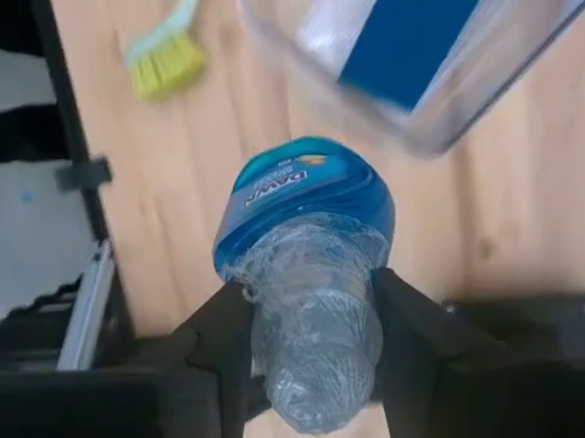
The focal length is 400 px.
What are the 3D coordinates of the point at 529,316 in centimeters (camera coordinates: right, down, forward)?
(18.5, 7.7, 32.0)

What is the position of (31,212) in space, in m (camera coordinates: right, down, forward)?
(-0.932, -0.024, 1.347)

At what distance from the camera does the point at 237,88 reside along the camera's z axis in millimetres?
339

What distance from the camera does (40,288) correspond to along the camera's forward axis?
1.42 m

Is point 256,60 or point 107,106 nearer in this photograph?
point 256,60

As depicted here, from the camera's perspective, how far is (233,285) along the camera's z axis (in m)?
0.09

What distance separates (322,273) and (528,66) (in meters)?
0.30

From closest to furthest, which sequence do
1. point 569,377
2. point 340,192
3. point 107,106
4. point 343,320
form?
point 569,377 → point 343,320 → point 340,192 → point 107,106

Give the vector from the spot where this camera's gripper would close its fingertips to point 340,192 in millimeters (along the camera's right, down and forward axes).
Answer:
(13, -28, 28)

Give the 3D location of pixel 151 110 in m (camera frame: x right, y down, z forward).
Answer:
(-0.129, -0.100, 0.354)

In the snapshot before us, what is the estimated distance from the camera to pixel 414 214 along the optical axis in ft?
1.13

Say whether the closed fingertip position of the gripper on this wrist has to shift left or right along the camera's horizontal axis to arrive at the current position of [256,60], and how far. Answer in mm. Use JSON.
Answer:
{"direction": "left", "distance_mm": 34}

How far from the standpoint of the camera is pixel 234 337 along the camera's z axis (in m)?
0.07

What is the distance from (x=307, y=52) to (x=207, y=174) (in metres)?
0.14

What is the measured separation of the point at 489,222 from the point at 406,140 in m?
0.10

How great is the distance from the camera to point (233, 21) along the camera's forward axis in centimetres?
32.7

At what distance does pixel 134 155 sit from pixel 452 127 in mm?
281

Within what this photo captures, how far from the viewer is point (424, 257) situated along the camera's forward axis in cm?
35.1

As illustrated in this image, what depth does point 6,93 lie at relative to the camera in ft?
3.91

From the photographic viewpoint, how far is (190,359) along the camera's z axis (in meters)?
0.06

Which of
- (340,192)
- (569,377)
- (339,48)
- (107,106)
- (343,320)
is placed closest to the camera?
(569,377)

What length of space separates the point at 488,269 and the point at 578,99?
14.6cm

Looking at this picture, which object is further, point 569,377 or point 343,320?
point 343,320

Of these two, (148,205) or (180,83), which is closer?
(180,83)

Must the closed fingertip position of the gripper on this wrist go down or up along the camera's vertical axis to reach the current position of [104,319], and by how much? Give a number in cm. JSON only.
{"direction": "down", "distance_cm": 8.0}

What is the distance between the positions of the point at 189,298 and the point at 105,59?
0.787 feet

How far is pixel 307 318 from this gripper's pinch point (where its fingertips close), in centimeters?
2.4
